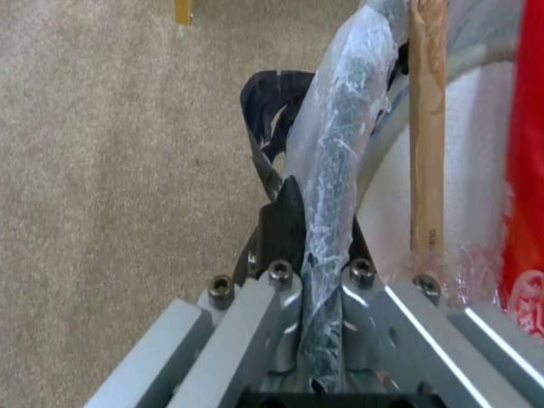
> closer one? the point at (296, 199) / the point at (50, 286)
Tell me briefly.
The point at (296, 199) is closer to the camera.
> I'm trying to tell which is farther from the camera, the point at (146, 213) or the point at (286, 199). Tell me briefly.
Looks like the point at (146, 213).
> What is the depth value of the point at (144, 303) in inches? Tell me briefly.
Close to 15.6 inches.
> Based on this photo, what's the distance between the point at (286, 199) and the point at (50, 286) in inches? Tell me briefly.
Looks like 15.7 inches.
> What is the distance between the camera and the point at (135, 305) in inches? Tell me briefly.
The point at (135, 305) sits about 15.6 inches away.
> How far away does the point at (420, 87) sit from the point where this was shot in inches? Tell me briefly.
Depth: 4.4 inches.
